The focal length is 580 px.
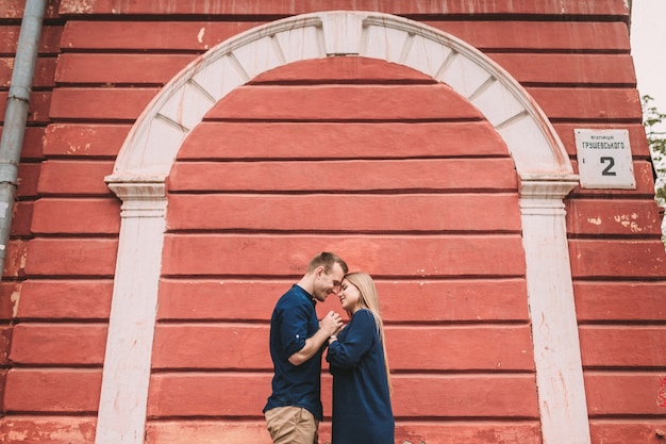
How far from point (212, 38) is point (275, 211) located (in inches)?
70.0

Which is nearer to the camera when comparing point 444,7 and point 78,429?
point 78,429

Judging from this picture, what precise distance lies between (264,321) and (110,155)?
6.46 ft

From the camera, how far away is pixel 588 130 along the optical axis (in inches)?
195

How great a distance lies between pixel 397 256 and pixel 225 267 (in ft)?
4.55

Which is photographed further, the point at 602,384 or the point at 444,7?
the point at 444,7

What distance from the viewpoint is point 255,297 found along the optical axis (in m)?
4.57

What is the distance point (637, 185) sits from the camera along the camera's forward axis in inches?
190

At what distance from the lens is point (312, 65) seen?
17.1 feet

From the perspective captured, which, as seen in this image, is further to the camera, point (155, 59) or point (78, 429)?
point (155, 59)

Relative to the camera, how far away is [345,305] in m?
3.64

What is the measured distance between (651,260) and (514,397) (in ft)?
5.19

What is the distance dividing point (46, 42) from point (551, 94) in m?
4.76

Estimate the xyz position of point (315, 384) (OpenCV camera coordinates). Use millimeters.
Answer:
(-107, 994, 3541)

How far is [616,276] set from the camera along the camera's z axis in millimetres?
4598

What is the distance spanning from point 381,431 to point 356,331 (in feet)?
1.84

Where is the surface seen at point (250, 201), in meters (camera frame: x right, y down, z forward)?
(-0.68, -0.17, 4.81)

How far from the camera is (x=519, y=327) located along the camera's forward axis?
4.49 meters

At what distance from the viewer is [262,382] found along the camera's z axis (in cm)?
439

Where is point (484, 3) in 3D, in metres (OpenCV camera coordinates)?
(1.40, -2.01, 5.35)

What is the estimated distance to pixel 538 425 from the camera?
4.30 metres
